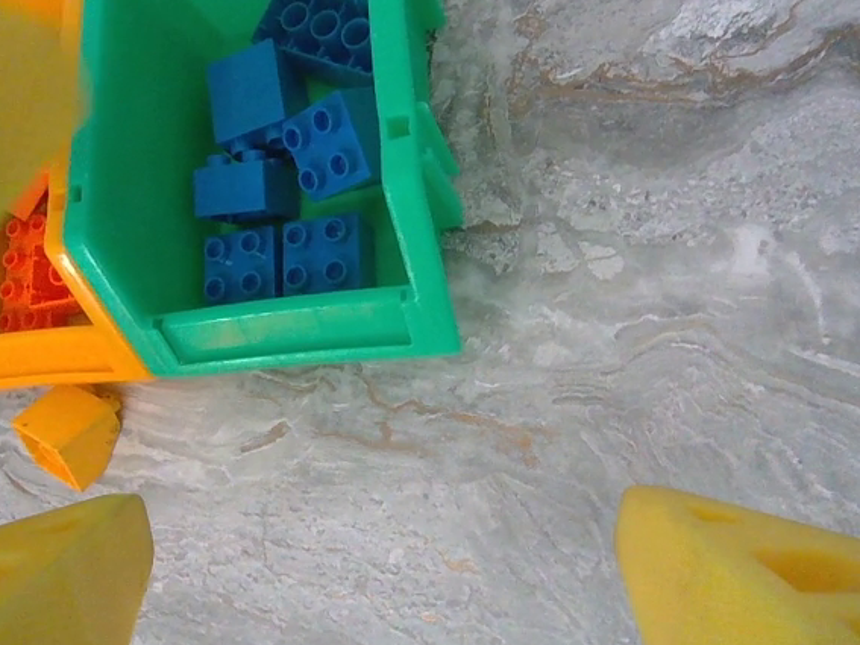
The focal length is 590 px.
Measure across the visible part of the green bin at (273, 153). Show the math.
Real span: about 12.7 cm
Opposite edges: (72, 153), (449, 153)
Span in the image = 449 - 72 = 377 px
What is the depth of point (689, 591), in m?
0.074
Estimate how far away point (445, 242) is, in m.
0.234
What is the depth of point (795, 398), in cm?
18.4
